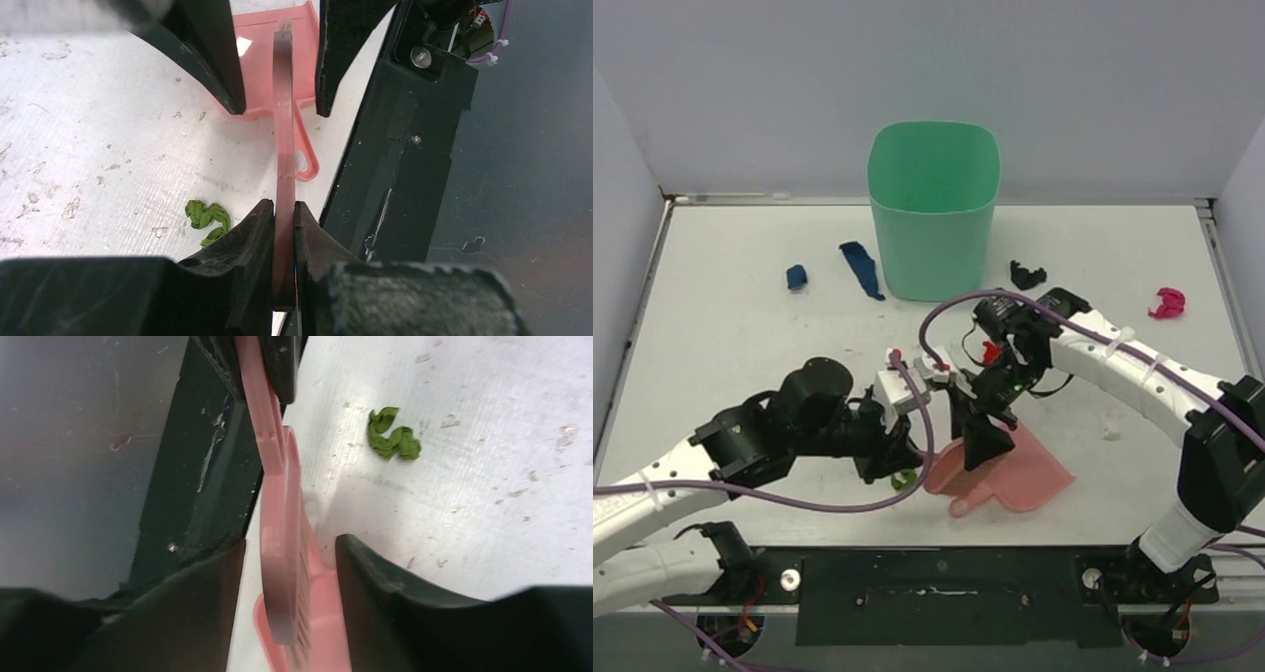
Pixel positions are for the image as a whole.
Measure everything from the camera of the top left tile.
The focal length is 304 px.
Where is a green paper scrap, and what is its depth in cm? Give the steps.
Location: (207, 214)
Edge pixels: (191, 227), (224, 209)
Size in pixels = √((224 − 191)² + (227 − 209)²) = 38 px
Real size ≈ 3.5 cm
Distance = focal length × real size / size in pixels = 304 × 3.5 / 38 = 28.0 cm
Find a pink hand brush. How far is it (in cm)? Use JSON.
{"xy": [282, 126], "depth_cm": 14.8}
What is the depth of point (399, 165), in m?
0.362
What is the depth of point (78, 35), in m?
0.294
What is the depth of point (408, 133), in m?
0.370
